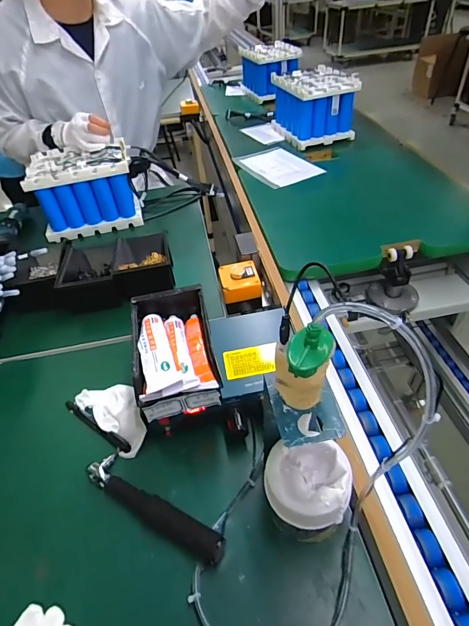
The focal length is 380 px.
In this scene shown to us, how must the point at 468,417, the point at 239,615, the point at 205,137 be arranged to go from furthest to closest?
the point at 205,137, the point at 468,417, the point at 239,615

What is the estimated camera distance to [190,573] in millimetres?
406

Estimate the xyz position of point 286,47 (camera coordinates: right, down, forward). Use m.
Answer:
(0.183, -0.946, 1.350)

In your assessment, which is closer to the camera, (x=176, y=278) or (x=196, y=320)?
(x=196, y=320)

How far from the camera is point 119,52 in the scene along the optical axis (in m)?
0.95

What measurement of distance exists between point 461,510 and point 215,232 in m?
1.49

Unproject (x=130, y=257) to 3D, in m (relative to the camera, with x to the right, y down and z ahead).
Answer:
(-0.226, -0.120, 0.823)

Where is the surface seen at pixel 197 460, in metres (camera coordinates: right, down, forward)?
(-0.050, 0.198, 0.510)

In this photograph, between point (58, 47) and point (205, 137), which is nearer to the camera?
point (58, 47)

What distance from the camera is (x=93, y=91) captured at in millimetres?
960

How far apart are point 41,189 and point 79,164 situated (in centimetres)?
10.5

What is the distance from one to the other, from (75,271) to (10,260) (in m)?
0.12

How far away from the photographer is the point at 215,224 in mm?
1873

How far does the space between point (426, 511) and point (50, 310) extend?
89.2 centimetres

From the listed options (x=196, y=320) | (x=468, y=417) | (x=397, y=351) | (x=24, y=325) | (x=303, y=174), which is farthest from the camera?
(x=397, y=351)

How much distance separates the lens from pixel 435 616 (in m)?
0.36

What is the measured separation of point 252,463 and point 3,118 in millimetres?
1029

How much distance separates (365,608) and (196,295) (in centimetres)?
40.7

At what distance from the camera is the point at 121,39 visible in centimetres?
93.4

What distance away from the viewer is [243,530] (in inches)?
17.16

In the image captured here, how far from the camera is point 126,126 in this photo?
1056 mm

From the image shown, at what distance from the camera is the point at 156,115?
3.603 ft

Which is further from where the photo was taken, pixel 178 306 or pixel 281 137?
pixel 281 137
